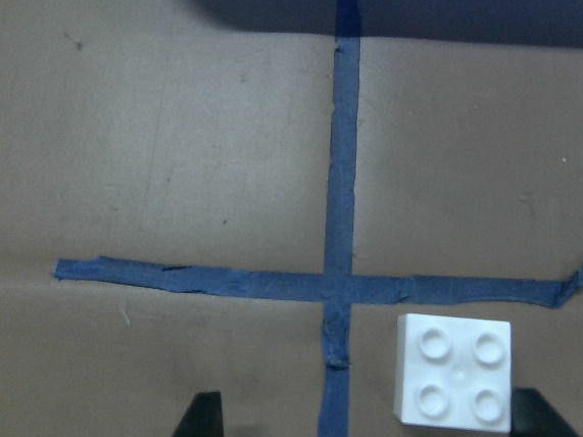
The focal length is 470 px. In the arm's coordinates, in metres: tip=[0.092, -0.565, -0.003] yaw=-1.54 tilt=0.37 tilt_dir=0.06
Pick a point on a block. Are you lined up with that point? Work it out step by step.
Block: pixel (452, 381)
Going straight down, the gripper lands at: (364, 404)
Error right in the picture: about 0.025 m
Error up in the picture: about 0.008 m
Picture right, in the arm's axes = (cos(yaw), sin(yaw)) = (cos(-1.54), sin(-1.54)) = (0.031, -1.000)
Picture up, in the arm's axes = (-sin(yaw), cos(yaw)) = (1.000, 0.031)
Move = error right * picture right + error up * picture up = 0.025 * (0.031, -1.000) + 0.008 * (1.000, 0.031) = (0.009, -0.025) m
Target = tip + move = (0.092, -0.565) + (0.009, -0.025) = (0.101, -0.590) m
Distance to move = sqrt(0.009^2 + (-0.025)^2) = 0.027 m
Lined up (within 0.02 m)? 0.027 >= 0.02, so no
